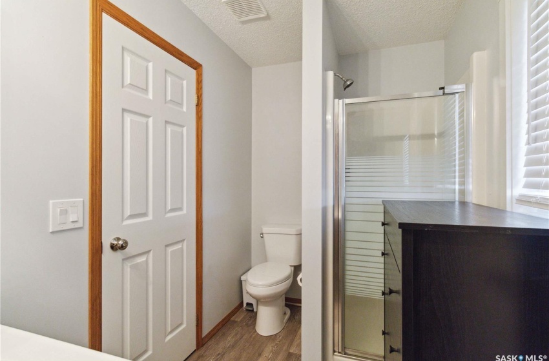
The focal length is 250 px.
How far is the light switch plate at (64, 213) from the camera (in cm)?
103.3
